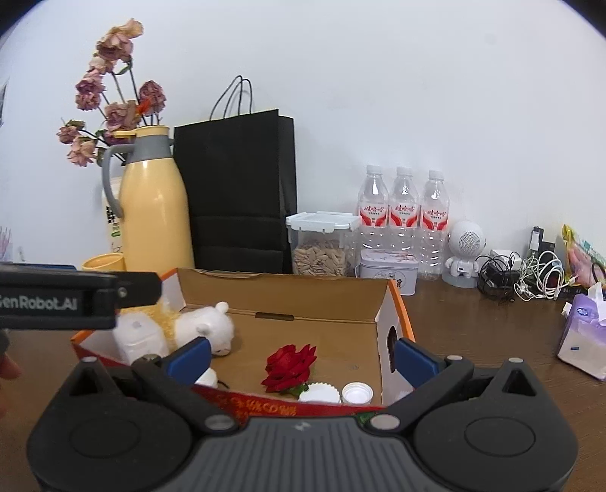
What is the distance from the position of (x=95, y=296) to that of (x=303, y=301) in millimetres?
327

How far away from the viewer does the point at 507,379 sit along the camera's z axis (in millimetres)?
66

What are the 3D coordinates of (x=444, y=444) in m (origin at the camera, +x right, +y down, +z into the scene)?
(0.029, 0.035, 0.045)

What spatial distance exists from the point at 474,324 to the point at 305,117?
0.52 meters

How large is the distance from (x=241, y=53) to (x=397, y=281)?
2.046 feet

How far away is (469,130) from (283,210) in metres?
0.44

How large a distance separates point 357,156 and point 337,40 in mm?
285

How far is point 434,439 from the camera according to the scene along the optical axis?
4.7cm

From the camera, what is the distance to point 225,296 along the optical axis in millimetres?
421

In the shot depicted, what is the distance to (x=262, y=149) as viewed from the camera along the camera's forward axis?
1.547 feet

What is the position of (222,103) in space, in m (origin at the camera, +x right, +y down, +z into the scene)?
(-0.194, -0.405, 0.561)

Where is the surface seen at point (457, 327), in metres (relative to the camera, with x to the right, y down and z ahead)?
(0.234, 0.082, 0.379)

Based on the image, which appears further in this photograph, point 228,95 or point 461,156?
point 228,95

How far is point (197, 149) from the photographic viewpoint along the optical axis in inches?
20.18

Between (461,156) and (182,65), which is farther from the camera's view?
(182,65)

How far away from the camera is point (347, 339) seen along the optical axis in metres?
0.36

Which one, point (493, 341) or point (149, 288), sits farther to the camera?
point (493, 341)

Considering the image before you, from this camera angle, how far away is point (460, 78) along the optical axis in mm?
431

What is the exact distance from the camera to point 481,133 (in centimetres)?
46.5

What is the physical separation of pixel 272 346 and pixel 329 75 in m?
0.55

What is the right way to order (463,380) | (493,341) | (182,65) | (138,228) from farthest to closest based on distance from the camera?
(182,65) > (138,228) > (493,341) > (463,380)

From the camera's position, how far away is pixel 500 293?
0.47m

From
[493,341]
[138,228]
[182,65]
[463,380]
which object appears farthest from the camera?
[182,65]
